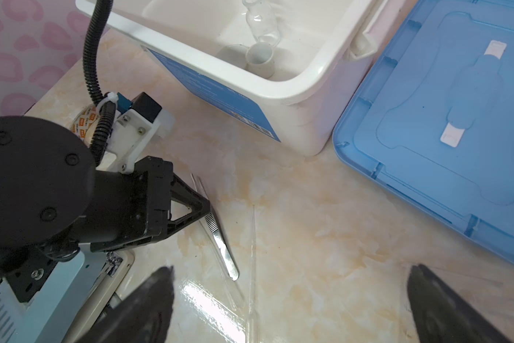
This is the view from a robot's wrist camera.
To slide the blue lid near (492,116) away from the metal tweezers near (220,243), which way do I push it, right or left, from the camera's view?
a) right b) left
=> a
Which arrow key, left or right, moves a cursor on this image from the metal tweezers near (220,243) toward the blue lid near (492,116)?
a) right b) left
=> a
